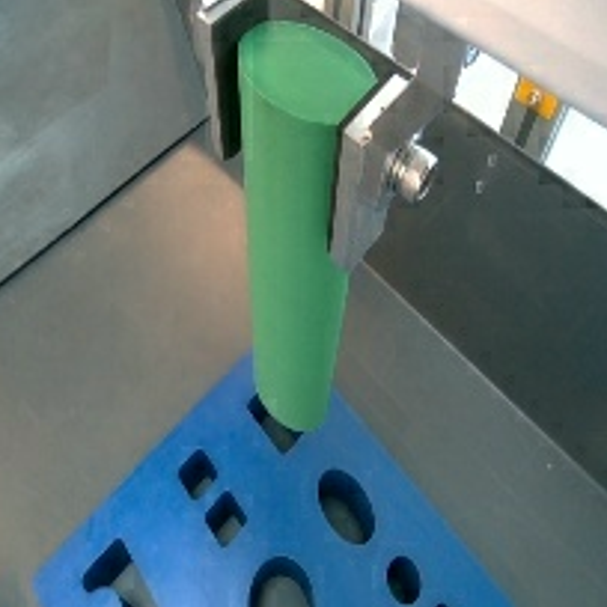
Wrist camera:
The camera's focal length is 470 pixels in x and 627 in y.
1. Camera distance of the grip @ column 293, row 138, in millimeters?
Roughly 119 mm from the viewpoint.
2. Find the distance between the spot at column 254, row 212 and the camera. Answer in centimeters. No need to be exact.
14 cm.
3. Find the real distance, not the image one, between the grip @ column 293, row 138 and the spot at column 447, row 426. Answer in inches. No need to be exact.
Estimated: 14 in.
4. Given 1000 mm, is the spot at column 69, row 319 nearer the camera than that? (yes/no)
Yes
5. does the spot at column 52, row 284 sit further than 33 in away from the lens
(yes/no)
No
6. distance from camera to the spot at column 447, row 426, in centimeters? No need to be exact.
Somewhere near 42 cm.
